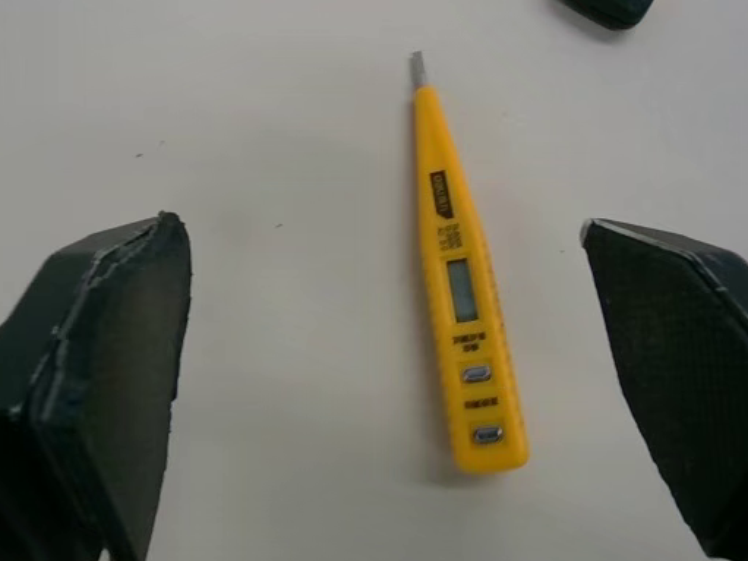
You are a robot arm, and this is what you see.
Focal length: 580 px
Question: Could you tell me the width of the tester pen at (464, 299)?
Answer: 1.6 centimeters

